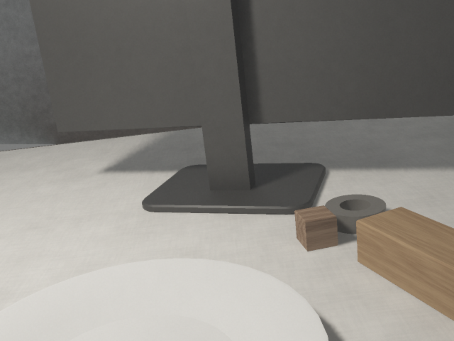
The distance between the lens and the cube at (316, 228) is 476 millimetres.
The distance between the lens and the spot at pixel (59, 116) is 723 millimetres.
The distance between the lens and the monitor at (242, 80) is 611 millimetres.
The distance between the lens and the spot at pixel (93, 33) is 665 millimetres.
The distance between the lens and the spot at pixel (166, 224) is 585 millimetres.
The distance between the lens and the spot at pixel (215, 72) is 601 millimetres.
